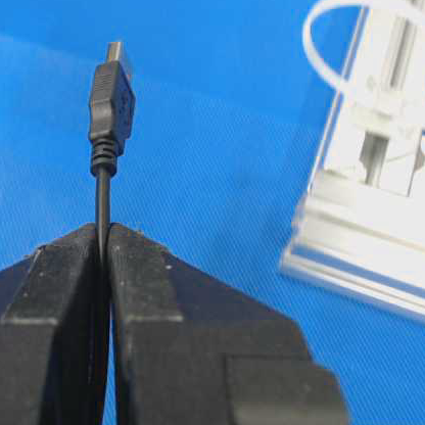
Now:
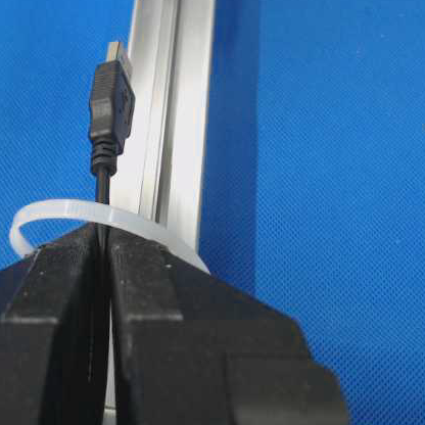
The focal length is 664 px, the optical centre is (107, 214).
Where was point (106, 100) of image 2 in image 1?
moved
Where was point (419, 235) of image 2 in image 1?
out of view
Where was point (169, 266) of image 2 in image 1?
on the gripper
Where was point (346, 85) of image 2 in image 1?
out of view
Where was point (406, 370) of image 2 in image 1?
out of view
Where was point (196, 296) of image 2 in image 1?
on the gripper
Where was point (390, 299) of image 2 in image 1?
out of view
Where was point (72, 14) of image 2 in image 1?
out of view
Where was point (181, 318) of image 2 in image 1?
on the gripper
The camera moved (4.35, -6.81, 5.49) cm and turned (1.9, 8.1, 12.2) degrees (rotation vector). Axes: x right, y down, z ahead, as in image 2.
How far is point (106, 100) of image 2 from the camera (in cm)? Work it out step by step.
Same point in image 1: it moved, so can't triangulate
Depth by eye ≈ 16.5 cm
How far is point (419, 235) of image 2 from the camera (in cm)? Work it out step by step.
Same point in image 1: out of view, so can't triangulate
Depth by eye ≈ 22.7 cm
